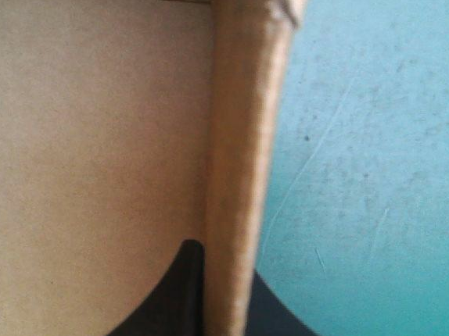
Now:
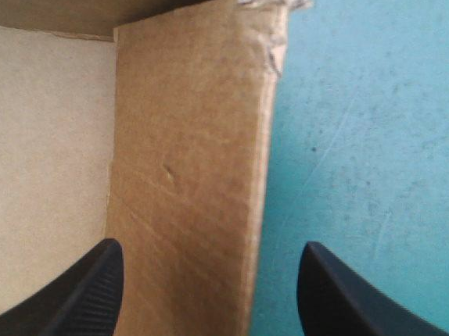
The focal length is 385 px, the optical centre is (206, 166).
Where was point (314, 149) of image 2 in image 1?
[307, 138]
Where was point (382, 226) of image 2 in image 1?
[379, 223]
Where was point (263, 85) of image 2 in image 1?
moved
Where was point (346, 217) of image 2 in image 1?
[341, 214]
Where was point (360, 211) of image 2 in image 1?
[357, 207]
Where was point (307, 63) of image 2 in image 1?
[301, 34]
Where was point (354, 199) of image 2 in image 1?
[350, 194]
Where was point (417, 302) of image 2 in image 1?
[412, 302]
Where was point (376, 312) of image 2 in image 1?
on the gripper
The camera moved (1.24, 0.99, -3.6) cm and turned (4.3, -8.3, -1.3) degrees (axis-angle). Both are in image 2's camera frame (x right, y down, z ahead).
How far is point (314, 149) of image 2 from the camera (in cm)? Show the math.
Match in image 1: (307, 138)
Lens distortion: small
Corrected for the turn = (307, 138) rotated by (-4.3, 8.3, 1.3) degrees = (369, 169)
Parallax in x = 369 - 314 = 55 px
Pixels from centre = 369 - 206 = 163 px
Depth = (focal length * move right - pixels from centre * move ahead) / parallax = (385 * 1.24 - 163 * (-3.6)) / 55 = (477.4 - (-586.8)) / 55 = 1064.2 / 55 = 19.3 cm
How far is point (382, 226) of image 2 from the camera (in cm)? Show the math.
Match in image 1: (379, 223)
Lens distortion: small
Corrected for the turn = (379, 223) rotated by (-4.3, 8.3, 1.3) degrees = (453, 264)
Parallax in x = 453 - 382 = 71 px
Pixels from centre = 453 - 206 = 247 px
Depth = (focal length * move right - pixels from centre * move ahead) / parallax = (385 * 1.24 - 247 * (-3.6)) / 71 = (477.4 - (-889.2)) / 71 = 1366.6 / 71 = 19.2 cm
